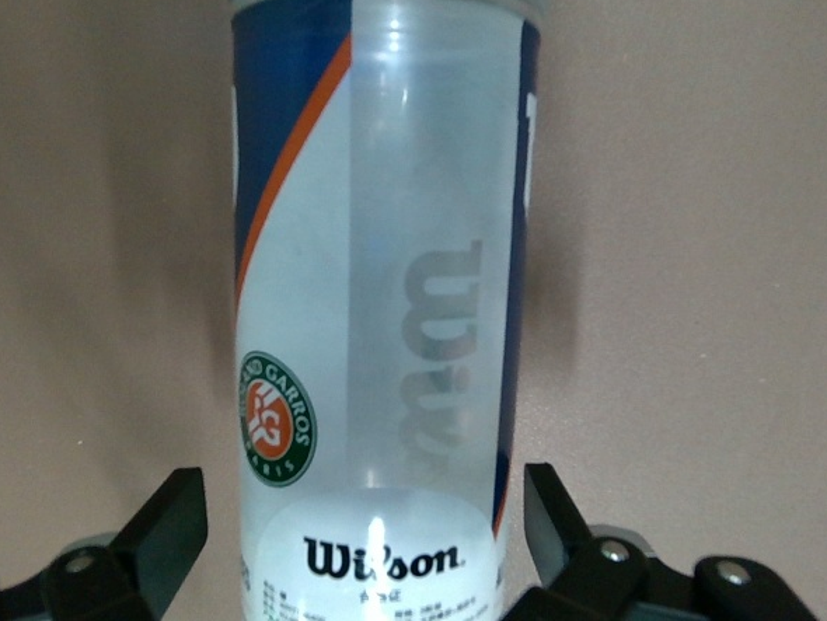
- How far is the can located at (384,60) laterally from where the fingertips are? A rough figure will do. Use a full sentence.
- With respect to the gripper tips, the lateral displacement of the can located at (384,60) is 7 mm right.
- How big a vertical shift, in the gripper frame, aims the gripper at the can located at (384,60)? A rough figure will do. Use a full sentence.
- In the wrist camera image, the vertical offset of the can located at (384,60) from the gripper's pointing line is 109 mm up.
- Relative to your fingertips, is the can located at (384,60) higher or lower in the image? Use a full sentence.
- The can located at (384,60) is higher in the image.
